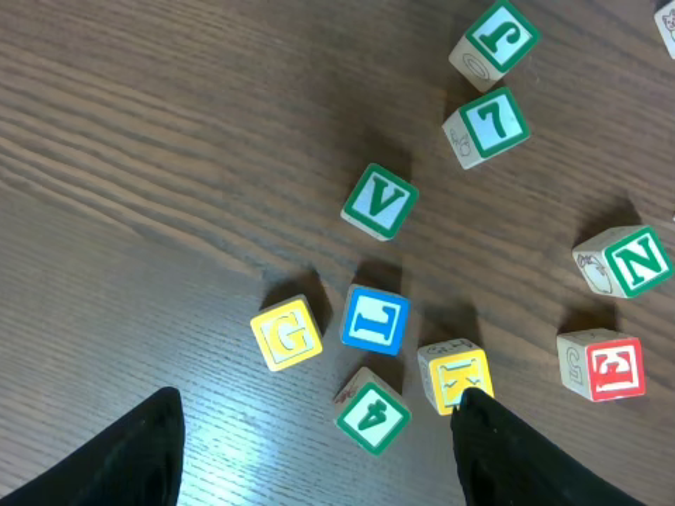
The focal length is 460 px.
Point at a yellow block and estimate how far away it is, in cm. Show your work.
Position in the image: (457, 374)
Opposite edges: (424, 384), (488, 366)
Span in pixels = √((488 - 424)² + (384 - 366)²) = 66 px
Real span ≈ 3.4 cm
Depth = focal length · real span / span in pixels = 460 · 3.4 / 66 = 23.7 cm
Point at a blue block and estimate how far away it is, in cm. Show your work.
Position in the image: (374, 318)
Opposite edges: (344, 315), (406, 325)
Span in pixels = √((406 - 344)² + (325 - 315)²) = 63 px
Real span ≈ 3.3 cm
Depth = focal length · real span / span in pixels = 460 · 3.3 / 63 = 24.1 cm
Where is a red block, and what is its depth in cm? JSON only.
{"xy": [601, 364], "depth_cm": 23.7}
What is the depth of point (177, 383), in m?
0.27
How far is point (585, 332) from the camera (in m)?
0.26
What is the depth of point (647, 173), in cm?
26.6
